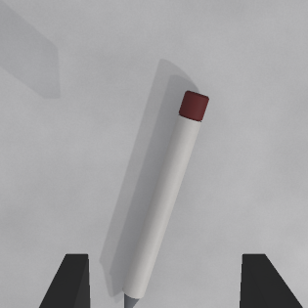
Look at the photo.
<question>depth from camera for the marker seen at (x=163, y=196)
Round it. Don't use digits.</question>
<answer>twenty-one centimetres</answer>
<question>Work out how far point (x=256, y=67) is from the camera's viewpoint. Round it. Don't use digits.</question>
<answer>twenty-one centimetres</answer>
<question>Estimate how far from the lens point (x=58, y=242) is. Round it. Don't use digits.</question>
<answer>twenty-three centimetres</answer>
<question>How far into the scene is point (x=236, y=267), counting from the camera? Round it. Don't use digits.</question>
<answer>twenty-four centimetres</answer>
<question>Is point (x=273, y=92) at less than 40 centimetres from the camera? (yes/no)</question>
<answer>yes</answer>
<question>How far do you reckon the marker seen at (x=163, y=196) is from point (x=273, y=92)? Round it. Don't use digits.</question>
<answer>eight centimetres</answer>
